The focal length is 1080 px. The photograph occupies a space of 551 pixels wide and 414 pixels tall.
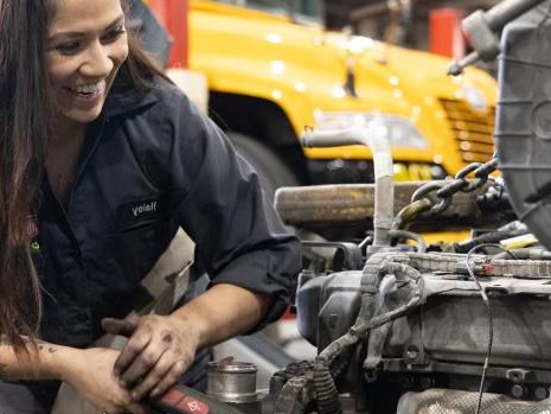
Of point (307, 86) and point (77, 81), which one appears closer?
point (77, 81)

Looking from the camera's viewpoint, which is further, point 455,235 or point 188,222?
point 455,235

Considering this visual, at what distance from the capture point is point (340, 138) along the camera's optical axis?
2.12 m

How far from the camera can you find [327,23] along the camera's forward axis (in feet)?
44.6

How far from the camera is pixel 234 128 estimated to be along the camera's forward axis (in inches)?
197

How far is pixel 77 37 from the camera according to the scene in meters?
1.70

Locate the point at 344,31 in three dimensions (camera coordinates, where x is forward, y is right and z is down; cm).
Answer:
(540, 34, -88)

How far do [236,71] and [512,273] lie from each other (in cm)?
306

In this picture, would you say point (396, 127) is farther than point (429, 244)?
Yes

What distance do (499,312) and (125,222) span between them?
0.65m

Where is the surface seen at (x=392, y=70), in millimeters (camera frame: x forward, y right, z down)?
(5189, 561, -653)

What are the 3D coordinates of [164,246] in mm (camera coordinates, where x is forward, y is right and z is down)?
(1958, -203, 71)

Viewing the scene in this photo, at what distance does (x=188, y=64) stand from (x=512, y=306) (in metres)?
3.06

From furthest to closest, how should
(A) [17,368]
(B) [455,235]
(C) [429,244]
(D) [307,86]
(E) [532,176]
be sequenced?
1. (D) [307,86]
2. (B) [455,235]
3. (C) [429,244]
4. (A) [17,368]
5. (E) [532,176]

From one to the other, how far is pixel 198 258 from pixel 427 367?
465mm

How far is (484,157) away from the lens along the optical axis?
524 cm

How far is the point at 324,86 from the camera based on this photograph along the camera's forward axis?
4.88 meters

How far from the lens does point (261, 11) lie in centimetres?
548

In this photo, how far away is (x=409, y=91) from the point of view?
5114 millimetres

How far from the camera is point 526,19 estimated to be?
1320mm

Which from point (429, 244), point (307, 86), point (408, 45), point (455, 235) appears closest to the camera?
point (429, 244)

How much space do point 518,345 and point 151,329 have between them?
0.57m

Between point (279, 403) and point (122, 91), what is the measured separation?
60cm
